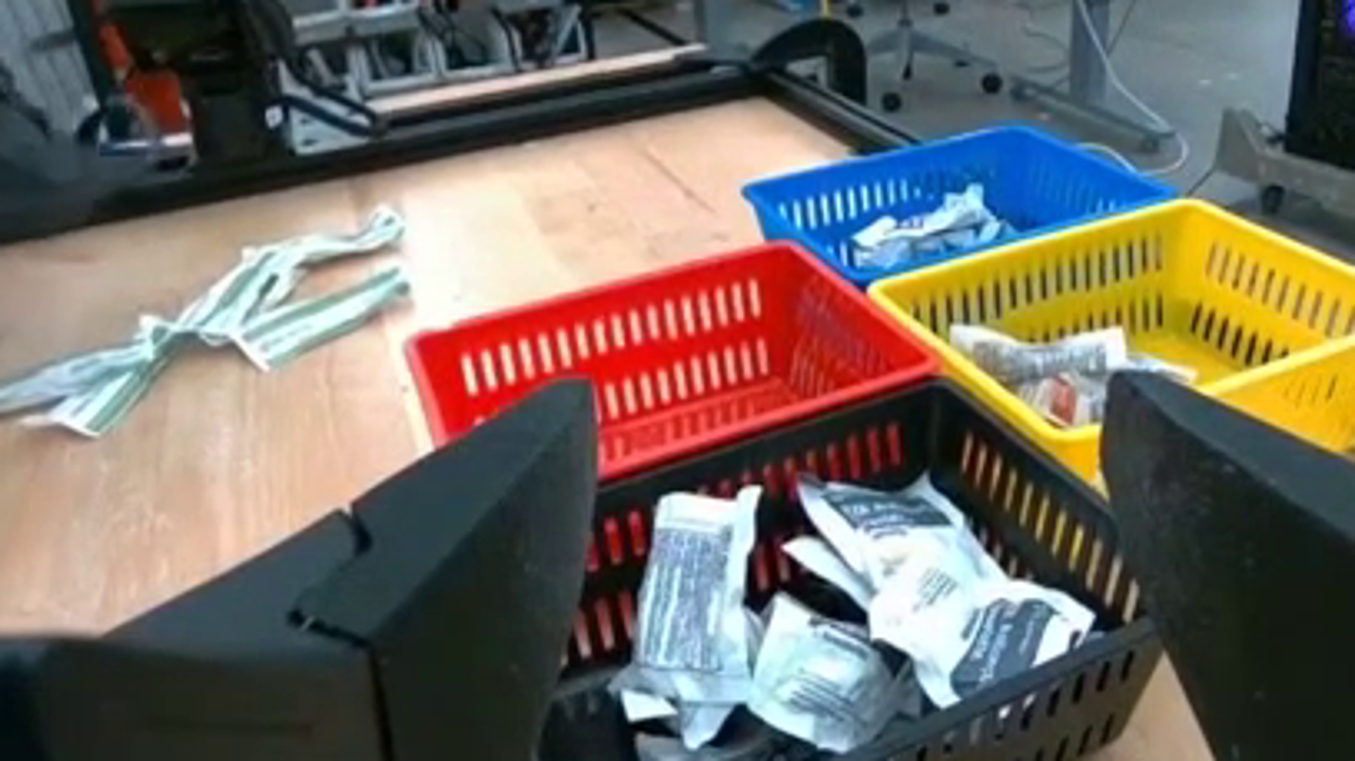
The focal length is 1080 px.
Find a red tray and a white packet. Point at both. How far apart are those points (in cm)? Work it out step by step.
Red tray: at (725, 343), depth ~ 42.2 cm
White packet: at (828, 692), depth ~ 25.4 cm
Difference across the image ~ 7.1 cm
Depth difference = 42.2 - 25.4 = 16.8 cm
Straight-line distance = sqrt(difference across the image**2 + depth difference**2) = sqrt(7.1**2 + 16.8**2) = 18.2 cm
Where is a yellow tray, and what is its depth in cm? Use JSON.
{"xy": [1286, 327], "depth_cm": 38.8}
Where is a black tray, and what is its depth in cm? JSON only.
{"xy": [961, 756], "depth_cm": 23.8}
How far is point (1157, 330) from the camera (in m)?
0.434
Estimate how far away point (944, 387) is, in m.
0.324
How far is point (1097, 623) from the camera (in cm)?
27.0
